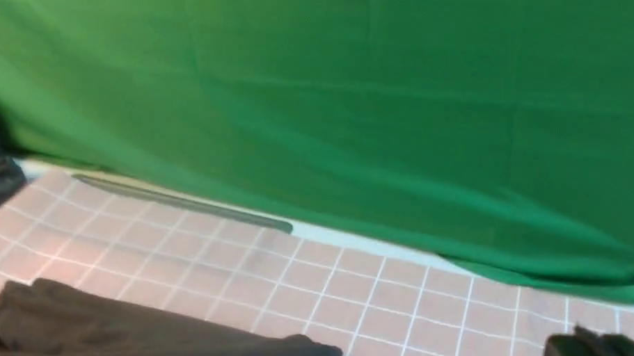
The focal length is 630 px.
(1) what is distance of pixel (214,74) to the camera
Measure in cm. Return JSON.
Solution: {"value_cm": 68.7}
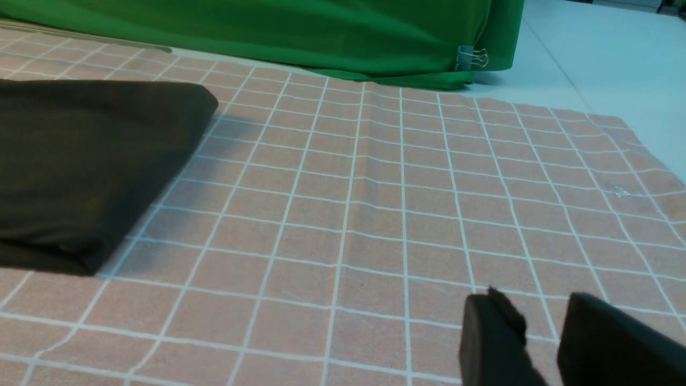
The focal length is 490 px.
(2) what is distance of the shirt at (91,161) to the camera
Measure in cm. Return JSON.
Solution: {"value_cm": 37.9}
